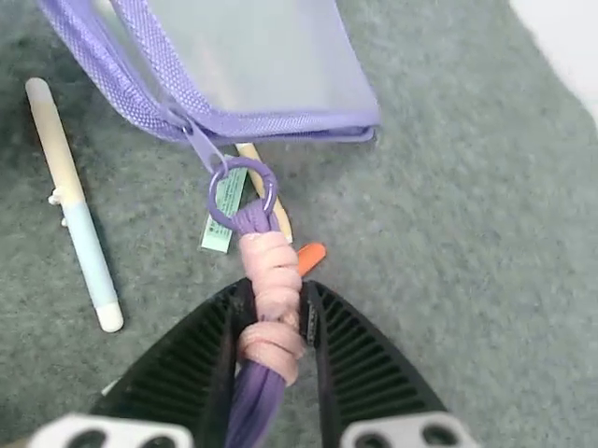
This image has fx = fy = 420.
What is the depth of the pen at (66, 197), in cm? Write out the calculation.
Actual size ≈ 14.3 cm
Edge pixels: (28, 79), (110, 332)
Apparent size = √((110 − 28)² + (332 − 79)²) = 266 px
Distance from the camera = focal length × actual size / apparent size = 420 × 14.3 / 266 = 22.6 cm
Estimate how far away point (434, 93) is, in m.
0.360
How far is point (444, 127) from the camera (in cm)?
35.8
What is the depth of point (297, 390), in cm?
26.4
